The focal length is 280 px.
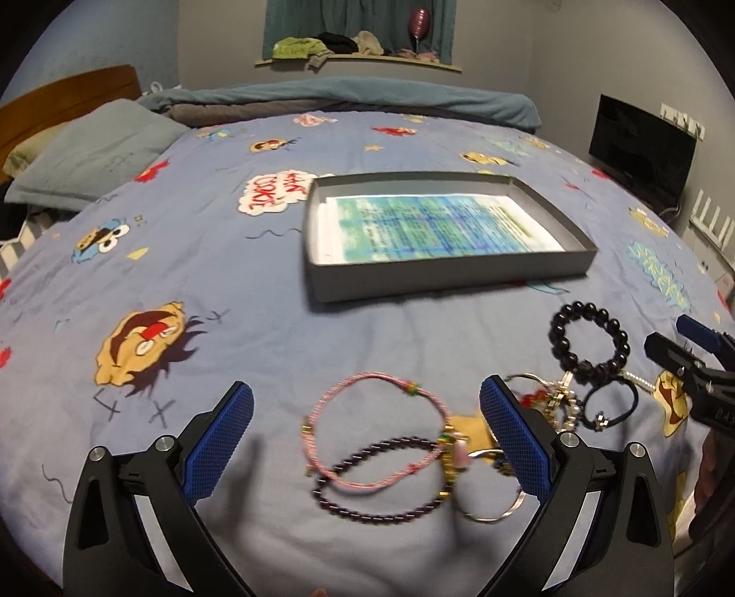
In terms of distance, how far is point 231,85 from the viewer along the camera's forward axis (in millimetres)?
1499

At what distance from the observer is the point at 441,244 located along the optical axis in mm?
278

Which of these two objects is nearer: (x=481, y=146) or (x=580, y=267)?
(x=580, y=267)

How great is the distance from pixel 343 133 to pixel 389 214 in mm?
473

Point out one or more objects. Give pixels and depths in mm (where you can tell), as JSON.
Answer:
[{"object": "thin silver bangle", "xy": [492, 517]}, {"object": "dark purple small-bead bracelet", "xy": [377, 501]}, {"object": "shallow grey cardboard tray", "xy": [450, 280], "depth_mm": 220}, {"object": "pink braided cord bracelet", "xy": [368, 404]}]

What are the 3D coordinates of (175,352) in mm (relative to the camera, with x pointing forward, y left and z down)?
(168, 139, 35)

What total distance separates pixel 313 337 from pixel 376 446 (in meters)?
0.088

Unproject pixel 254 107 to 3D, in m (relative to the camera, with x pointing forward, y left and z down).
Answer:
(0.835, 0.438, -0.760)

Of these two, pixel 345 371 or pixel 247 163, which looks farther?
pixel 247 163

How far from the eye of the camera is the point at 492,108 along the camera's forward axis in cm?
93.2

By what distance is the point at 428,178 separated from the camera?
1.140ft

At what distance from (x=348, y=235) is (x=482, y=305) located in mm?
152

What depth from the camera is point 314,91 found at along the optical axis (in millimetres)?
862

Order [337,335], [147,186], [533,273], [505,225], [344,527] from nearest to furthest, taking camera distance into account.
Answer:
1. [344,527]
2. [337,335]
3. [533,273]
4. [505,225]
5. [147,186]

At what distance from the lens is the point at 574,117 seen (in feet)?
4.052

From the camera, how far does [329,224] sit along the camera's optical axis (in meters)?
0.304

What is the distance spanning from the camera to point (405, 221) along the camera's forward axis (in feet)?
1.026

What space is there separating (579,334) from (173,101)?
1447 mm
